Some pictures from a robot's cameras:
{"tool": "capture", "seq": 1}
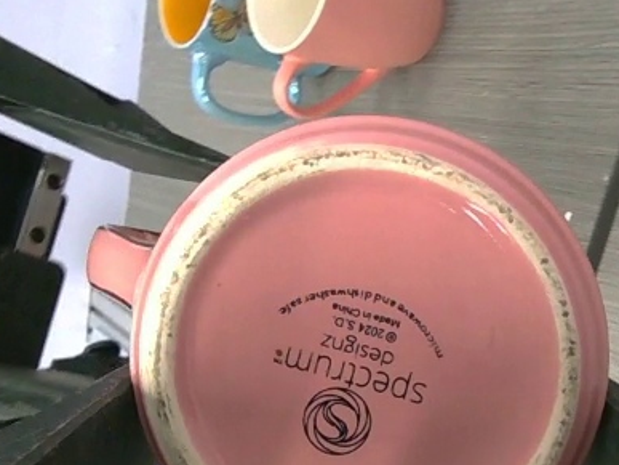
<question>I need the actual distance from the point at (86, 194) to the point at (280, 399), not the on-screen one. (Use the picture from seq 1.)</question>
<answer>Approximately 81.3cm.</answer>
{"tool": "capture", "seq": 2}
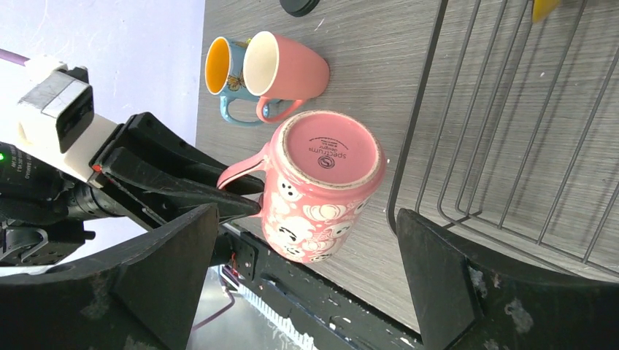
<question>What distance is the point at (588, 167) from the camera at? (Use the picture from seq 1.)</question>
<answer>Approximately 36.1cm.</answer>
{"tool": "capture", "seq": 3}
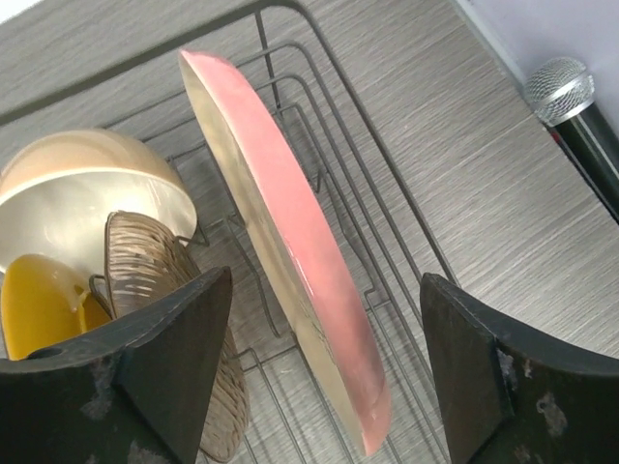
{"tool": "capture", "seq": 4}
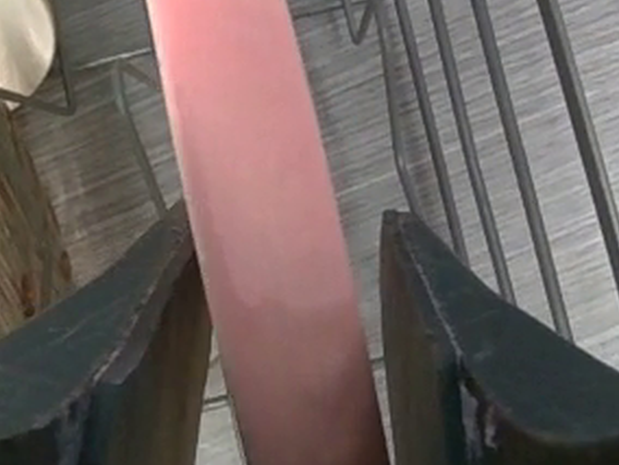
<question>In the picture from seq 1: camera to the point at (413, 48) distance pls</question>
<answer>Approximately 44.5cm.</answer>
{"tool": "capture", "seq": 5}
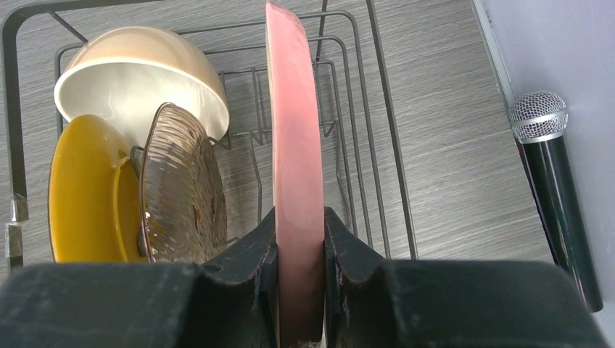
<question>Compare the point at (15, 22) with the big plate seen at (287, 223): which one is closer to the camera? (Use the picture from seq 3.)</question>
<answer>The big plate seen at (287, 223).</answer>
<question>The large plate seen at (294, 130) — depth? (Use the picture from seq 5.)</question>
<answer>Approximately 10.5cm.</answer>
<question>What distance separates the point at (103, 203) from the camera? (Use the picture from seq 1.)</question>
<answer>Approximately 89.5cm.</answer>
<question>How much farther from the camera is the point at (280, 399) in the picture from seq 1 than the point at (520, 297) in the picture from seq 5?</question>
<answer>8.7cm.</answer>
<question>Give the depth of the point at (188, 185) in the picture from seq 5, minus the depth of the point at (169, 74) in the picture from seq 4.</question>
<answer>9.0cm.</answer>
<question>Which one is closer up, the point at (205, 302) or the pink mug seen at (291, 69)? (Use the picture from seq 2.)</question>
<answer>The pink mug seen at (291, 69).</answer>
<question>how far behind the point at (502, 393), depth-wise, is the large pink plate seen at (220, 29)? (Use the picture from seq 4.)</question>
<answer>Approximately 2.4cm.</answer>
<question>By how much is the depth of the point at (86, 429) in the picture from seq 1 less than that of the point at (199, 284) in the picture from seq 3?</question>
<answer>2.2cm.</answer>
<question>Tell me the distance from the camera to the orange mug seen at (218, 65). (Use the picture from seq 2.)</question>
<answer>Approximately 50.9cm.</answer>
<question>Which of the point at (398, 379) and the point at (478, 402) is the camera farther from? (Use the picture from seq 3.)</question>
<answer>The point at (398, 379).</answer>
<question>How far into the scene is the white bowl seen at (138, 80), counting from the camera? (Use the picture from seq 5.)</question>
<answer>Approximately 26.0cm.</answer>
